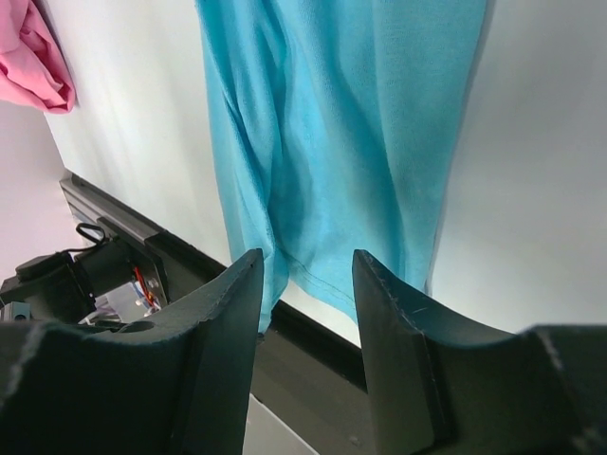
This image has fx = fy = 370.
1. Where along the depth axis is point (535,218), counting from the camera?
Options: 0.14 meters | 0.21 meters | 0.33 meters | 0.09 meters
0.14 meters
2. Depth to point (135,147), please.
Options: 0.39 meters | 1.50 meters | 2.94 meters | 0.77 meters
0.39 meters
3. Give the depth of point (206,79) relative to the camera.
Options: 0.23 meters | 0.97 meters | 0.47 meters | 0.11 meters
0.23 meters
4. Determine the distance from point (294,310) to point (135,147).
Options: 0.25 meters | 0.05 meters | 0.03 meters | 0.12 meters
0.25 meters
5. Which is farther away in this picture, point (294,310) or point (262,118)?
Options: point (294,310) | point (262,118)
point (294,310)
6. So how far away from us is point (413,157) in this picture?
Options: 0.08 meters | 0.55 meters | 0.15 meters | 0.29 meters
0.15 meters
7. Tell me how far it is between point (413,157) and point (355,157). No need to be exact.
0.03 meters
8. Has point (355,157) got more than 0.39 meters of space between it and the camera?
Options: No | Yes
No
